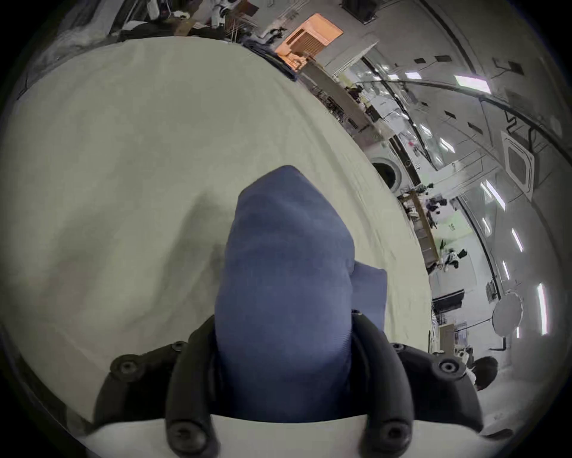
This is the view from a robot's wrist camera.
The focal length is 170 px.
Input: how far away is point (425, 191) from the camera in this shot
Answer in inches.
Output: 165 inches
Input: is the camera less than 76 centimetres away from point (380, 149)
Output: no
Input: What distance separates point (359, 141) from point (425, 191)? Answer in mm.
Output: 4765 millimetres
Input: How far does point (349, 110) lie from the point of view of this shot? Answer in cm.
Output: 113 centimetres
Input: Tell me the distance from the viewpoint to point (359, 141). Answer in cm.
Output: 134 centimetres
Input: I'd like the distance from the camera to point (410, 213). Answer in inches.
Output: 150 inches
